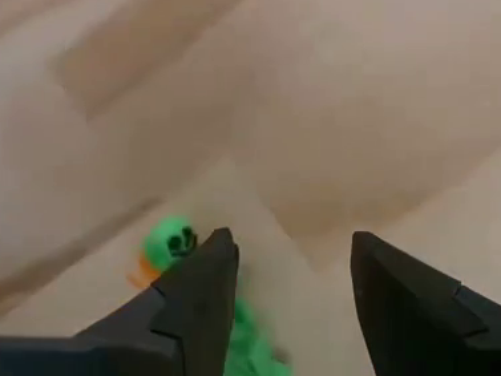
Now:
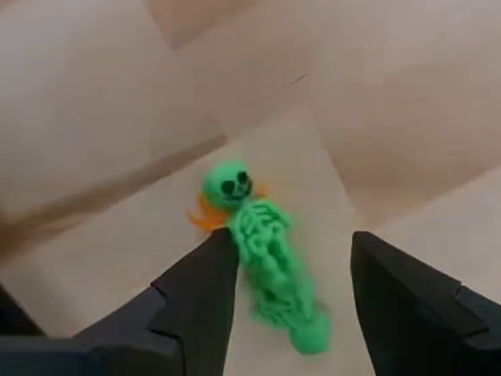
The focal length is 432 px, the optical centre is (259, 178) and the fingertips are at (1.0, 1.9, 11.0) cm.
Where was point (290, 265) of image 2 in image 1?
[245, 319]
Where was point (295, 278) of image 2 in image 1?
[249, 334]
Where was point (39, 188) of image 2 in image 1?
out of view
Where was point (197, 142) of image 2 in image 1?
[131, 206]
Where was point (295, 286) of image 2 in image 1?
[248, 346]
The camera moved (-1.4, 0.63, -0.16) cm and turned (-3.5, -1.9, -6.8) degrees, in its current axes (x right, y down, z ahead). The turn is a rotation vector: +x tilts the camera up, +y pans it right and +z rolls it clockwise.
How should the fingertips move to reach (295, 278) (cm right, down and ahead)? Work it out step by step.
Same point in image 1: (249, 334)
Lens distortion: small
With the camera's turn undone = (249, 334) rotated by (3.5, 1.9, 6.8) degrees = (247, 303)
Shift in x = 247 - 295 = -48 px
Pixels from centre = 247 - 259 = -12 px
Depth = (focal length · move right - pixels from centre · move ahead) / shift = (432 · (-1.4) - (-12) · (-0.16)) / (-48) = (-604.8 - 1.92) / (-48) = -606.72 / (-48) = 12.6 cm
Right of the camera = (x - centre x) · depth / focal length = (295 - 259) · 12.6 / 432 = 1.0 cm
Down from the camera = (y - centre y) · depth / focal length = (278 - 178) · 12.6 / 432 = 2.9 cm
Offset = (right, down, depth) - fingertips = (1.0, 2.9, 12.6) - (1.0, 1.9, 11.0) = (0.0, 1.0, 1.6) cm
Between the fingers? maybe
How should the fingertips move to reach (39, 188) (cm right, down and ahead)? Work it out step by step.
Same point in image 1: out of view, so can't triangulate
Depth ≈ 11.6 cm
Right of the camera = (x - centre x) · depth / focal length = (39 - 259) · 11.6 / 432 = -5.9 cm
Down from the camera = (y - centre y) · depth / focal length = (188 - 178) · 11.6 / 432 = 0.3 cm
Offset = (right, down, depth) - fingertips = (-5.9, 0.3, 11.6) - (1.0, 1.9, 11.0) = (-6.9, -1.6, 0.6) cm
Between the fingers? no
